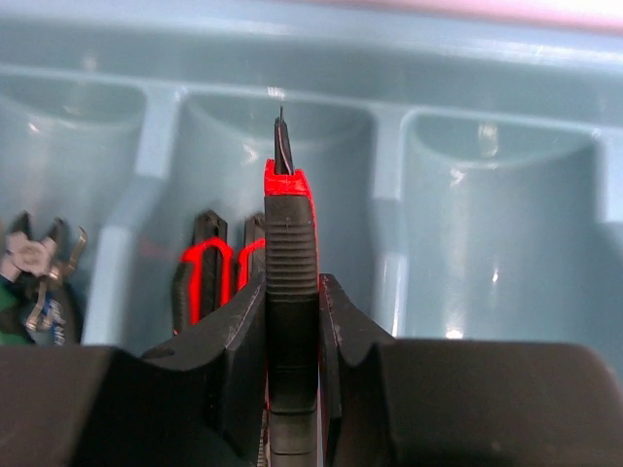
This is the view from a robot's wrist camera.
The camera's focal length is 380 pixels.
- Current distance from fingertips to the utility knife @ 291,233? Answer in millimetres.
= 34
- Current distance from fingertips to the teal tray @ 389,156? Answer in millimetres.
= 86
